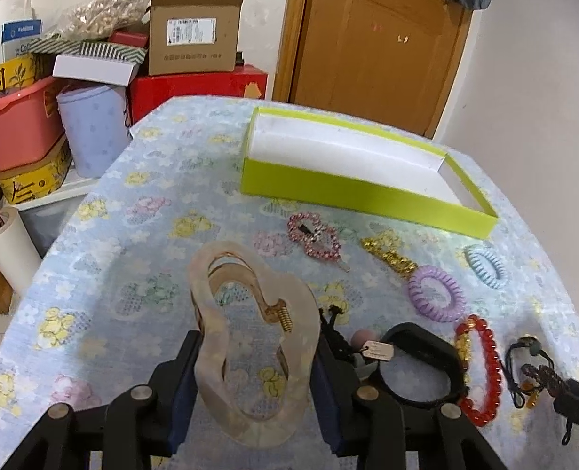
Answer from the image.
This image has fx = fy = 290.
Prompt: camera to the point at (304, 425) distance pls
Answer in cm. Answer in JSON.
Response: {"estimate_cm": 11.7}

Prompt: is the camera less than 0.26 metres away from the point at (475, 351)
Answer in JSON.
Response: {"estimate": true}

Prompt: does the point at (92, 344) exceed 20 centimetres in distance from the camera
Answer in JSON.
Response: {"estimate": false}

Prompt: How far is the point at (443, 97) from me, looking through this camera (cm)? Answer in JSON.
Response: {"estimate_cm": 120.0}

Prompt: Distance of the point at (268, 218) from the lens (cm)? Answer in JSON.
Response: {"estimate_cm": 22.5}

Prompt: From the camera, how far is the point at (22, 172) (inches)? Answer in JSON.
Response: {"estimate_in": 19.3}

